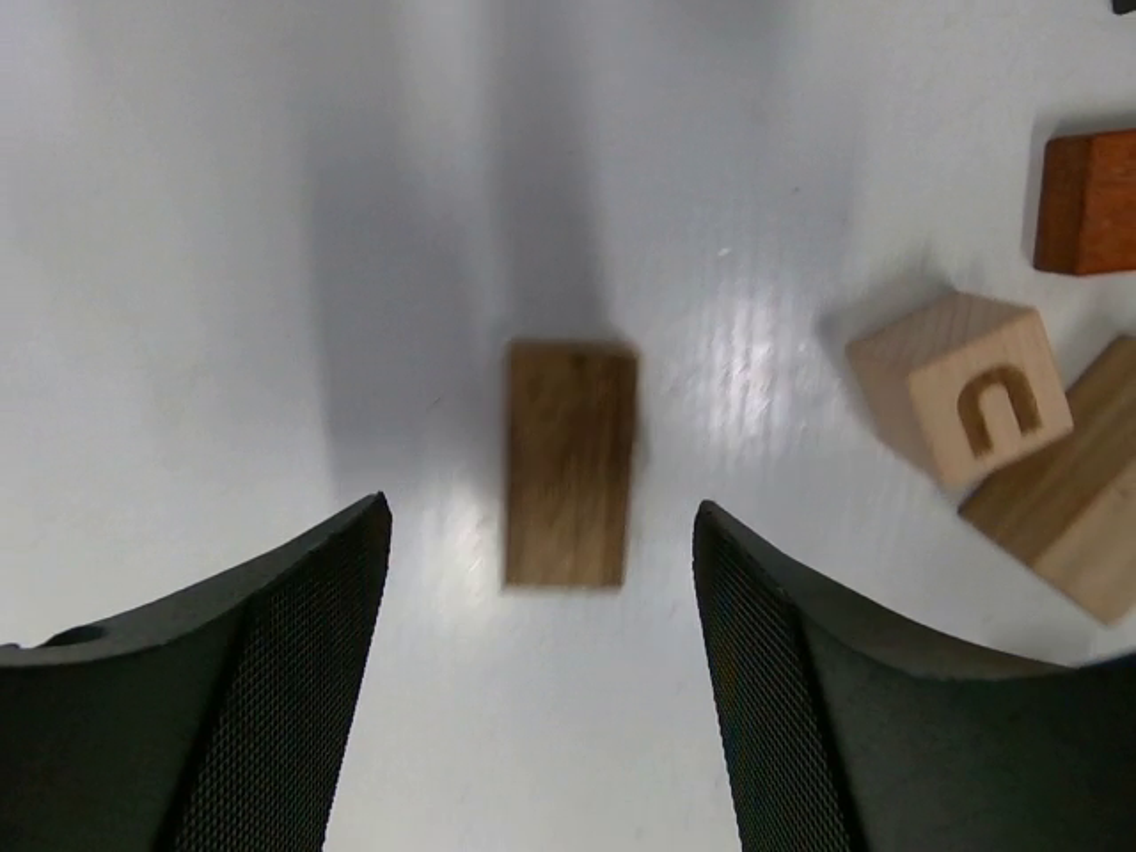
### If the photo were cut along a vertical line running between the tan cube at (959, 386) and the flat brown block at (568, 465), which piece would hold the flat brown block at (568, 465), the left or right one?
left

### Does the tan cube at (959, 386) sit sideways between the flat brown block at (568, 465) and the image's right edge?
yes

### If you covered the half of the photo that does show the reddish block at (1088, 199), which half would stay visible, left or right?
left

